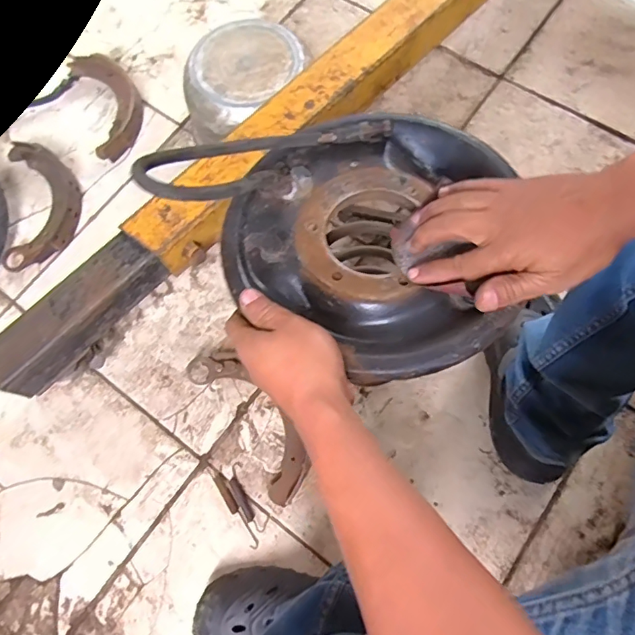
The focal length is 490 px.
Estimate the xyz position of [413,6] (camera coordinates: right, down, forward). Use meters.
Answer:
(0.135, -0.438, 0.684)

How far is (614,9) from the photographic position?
2.895 ft

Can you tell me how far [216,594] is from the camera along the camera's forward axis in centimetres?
58.0

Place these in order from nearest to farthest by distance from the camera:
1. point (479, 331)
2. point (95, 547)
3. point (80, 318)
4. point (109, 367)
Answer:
point (479, 331)
point (80, 318)
point (95, 547)
point (109, 367)

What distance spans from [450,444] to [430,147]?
1.302ft

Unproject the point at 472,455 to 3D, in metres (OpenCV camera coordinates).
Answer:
(0.210, 0.186, 0.658)

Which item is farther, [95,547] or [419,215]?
[95,547]

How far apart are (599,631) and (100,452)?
620 mm

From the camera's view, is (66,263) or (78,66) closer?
(66,263)

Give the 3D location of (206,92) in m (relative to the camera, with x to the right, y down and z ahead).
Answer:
(-0.160, -0.326, 0.703)

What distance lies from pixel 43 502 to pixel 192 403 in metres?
0.238

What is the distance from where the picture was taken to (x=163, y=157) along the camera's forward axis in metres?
0.391

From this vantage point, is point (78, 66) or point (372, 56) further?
point (78, 66)

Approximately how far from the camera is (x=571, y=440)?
21.45 inches

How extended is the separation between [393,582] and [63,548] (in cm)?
58.0

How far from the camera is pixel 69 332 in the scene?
57.1 centimetres

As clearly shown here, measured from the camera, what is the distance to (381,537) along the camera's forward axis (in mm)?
262

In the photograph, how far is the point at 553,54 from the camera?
2.829 ft

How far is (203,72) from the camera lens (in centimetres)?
71.4

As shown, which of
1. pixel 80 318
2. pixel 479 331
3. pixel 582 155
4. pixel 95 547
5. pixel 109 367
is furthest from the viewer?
pixel 582 155

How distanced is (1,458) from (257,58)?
2.267 ft

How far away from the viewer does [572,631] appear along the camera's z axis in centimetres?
28.6

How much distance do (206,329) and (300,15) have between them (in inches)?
24.34
